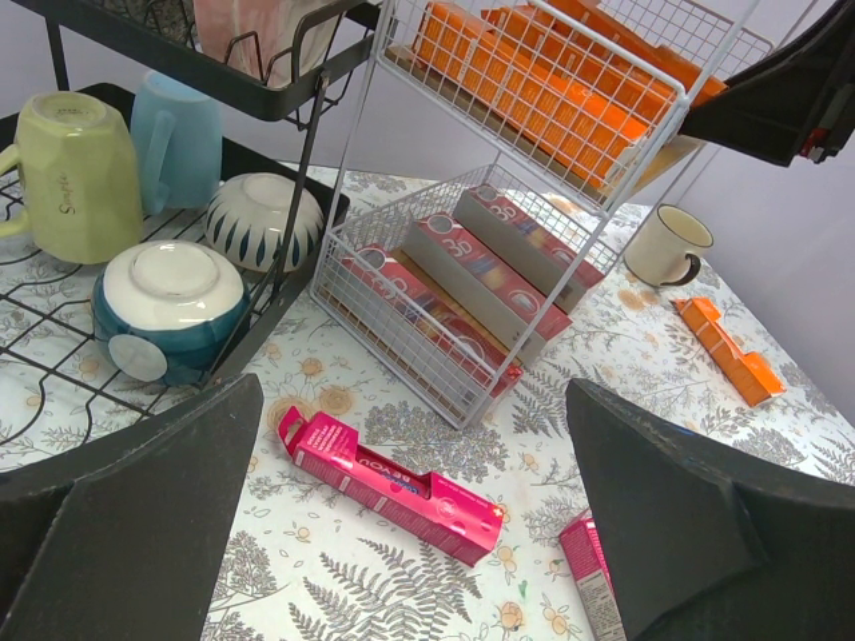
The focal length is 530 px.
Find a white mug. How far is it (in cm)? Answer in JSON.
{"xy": [664, 246], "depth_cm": 70.8}
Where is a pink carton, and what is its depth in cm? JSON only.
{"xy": [388, 484], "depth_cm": 37.4}
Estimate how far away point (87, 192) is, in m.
0.383
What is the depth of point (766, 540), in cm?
6.4
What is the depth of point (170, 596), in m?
0.097
